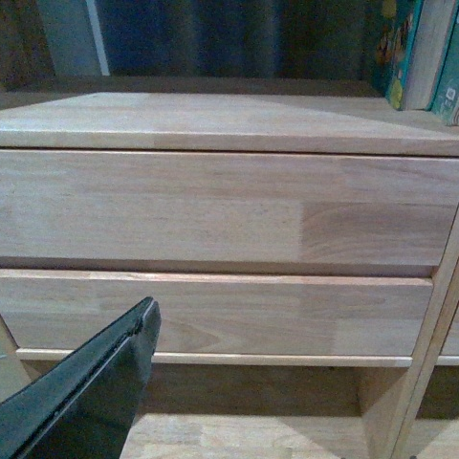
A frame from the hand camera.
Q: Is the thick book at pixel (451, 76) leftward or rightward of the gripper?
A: Right.
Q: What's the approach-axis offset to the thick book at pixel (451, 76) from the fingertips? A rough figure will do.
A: 36 centimetres.
